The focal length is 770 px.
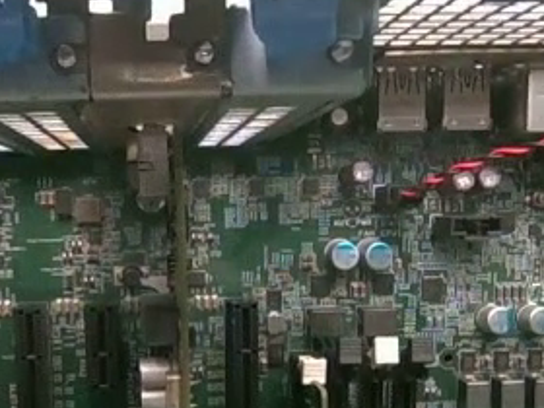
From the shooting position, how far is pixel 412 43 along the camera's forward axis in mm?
193

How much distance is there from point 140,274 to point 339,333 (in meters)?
0.060

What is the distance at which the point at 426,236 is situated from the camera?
235mm

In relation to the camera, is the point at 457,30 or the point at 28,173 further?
the point at 28,173

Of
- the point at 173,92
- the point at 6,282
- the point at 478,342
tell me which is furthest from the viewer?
the point at 478,342

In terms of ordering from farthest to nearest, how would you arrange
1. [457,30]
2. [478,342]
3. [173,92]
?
[478,342]
[457,30]
[173,92]

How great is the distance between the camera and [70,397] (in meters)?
0.218

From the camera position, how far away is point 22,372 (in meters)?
0.214

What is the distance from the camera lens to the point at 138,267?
221 mm

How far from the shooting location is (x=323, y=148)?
229 mm

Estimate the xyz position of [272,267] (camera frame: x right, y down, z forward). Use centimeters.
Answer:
(0.0, 1.9, 22.7)

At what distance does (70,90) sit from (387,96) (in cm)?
12.1

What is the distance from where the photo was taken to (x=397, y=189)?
8.62 inches

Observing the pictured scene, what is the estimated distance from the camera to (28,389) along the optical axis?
214 millimetres

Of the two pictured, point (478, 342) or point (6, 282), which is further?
point (478, 342)

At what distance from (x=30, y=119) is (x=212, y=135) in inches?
2.04

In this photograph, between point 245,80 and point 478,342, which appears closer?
point 245,80

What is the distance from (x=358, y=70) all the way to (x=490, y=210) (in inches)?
5.10

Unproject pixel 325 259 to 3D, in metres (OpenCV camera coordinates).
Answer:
(0.015, 0.017, 0.230)

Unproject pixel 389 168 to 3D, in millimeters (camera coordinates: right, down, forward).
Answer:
(33, -10, 232)

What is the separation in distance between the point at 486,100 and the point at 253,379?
101 millimetres

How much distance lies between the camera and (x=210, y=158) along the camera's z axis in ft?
0.738

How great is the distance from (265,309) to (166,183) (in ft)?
0.270
